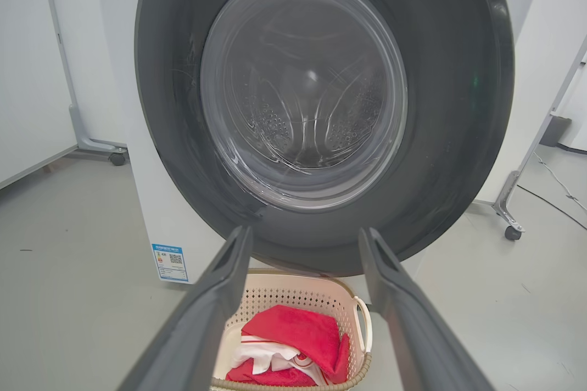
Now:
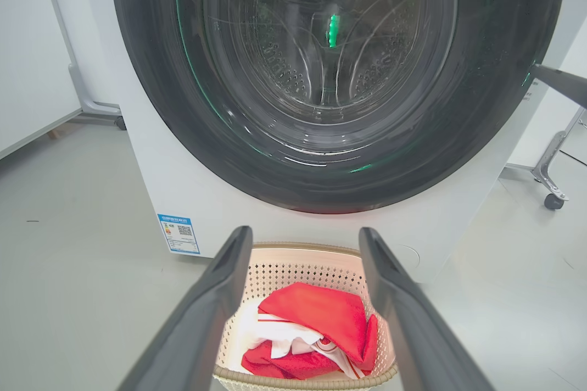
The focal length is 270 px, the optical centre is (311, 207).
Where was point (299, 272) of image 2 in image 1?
[280, 296]
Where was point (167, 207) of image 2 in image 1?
[161, 238]
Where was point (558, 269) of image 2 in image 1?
[519, 295]
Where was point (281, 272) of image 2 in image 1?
[263, 297]
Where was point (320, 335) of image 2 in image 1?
[297, 351]
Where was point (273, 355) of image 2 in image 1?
[254, 371]
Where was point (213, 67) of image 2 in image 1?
[211, 122]
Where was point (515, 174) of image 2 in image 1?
[480, 209]
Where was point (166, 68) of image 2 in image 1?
[173, 123]
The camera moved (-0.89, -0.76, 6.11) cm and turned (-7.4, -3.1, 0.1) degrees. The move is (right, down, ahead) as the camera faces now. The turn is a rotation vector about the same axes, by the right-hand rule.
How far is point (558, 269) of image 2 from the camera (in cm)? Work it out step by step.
In image 1: (519, 295)
Lens distortion: too large to triangulate
Estimated depth: about 62.4 cm
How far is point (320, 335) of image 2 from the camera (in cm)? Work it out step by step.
In image 1: (297, 351)
Lens distortion: small
Corrected for the turn = (297, 351) rotated by (7.4, 3.1, -0.1) degrees = (312, 309)
Shift in y = 309 - 335 = -26 px
Pixels from centre = 309 - 207 = 102 px
Depth = (focal length * move down - pixels from centre * move ahead) / shift = (270 * (-0.76) - 102 * 6.11) / (-26) = (-205.2 - 623.22) / (-26) = -828.42 / (-26) = 31.9 cm
